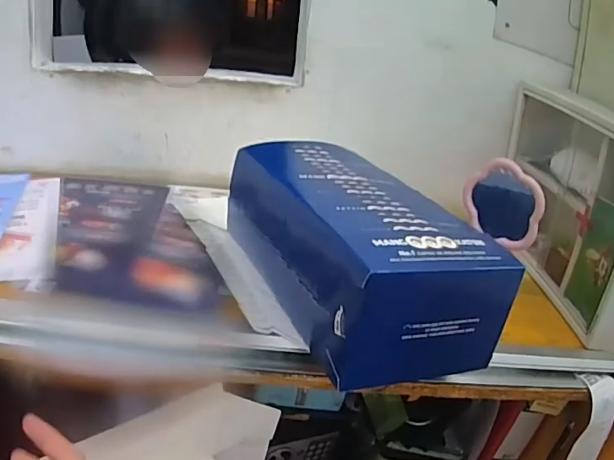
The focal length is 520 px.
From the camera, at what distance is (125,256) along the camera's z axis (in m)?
0.575

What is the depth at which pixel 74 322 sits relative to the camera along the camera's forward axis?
0.460 m

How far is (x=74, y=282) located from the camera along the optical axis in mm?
516

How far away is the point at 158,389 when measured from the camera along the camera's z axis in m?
0.446

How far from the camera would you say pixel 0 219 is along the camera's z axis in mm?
606

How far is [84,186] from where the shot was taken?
0.743 meters

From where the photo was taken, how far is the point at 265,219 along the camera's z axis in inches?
21.42

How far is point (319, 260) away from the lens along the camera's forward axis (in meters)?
0.434
